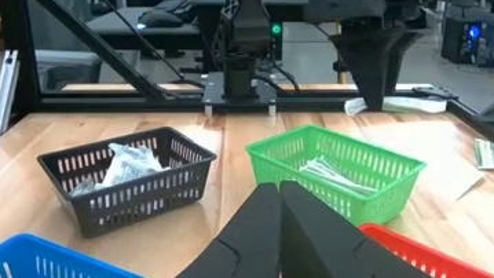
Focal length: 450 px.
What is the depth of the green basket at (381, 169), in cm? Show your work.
Physical size ≈ 17.0 cm
Edge pixels: (249, 145), (406, 199)
Size in the image = √((406 − 249)² + (199 − 145)²) = 166 px
Distance from the camera = focal length × physical size ÷ size in the image = 450 × 17.0 ÷ 166 = 46.1 cm
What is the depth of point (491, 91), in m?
3.269
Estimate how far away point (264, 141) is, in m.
0.499
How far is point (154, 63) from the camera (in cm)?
132.4
